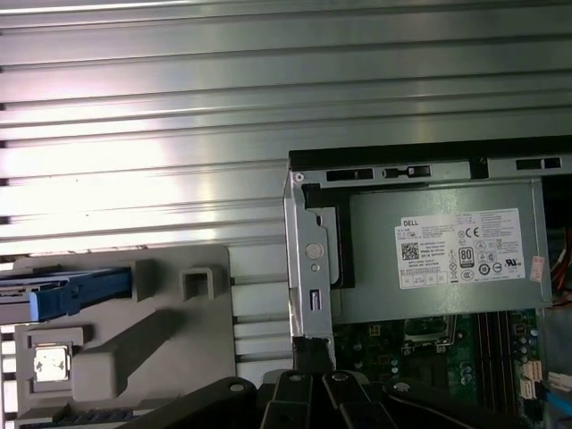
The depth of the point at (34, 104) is 368 millimeters.
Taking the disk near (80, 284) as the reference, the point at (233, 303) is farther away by 121 millimeters.
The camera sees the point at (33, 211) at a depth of 364 millimeters.
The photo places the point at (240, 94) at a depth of 374 millimeters.
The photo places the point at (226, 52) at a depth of 375 millimeters.
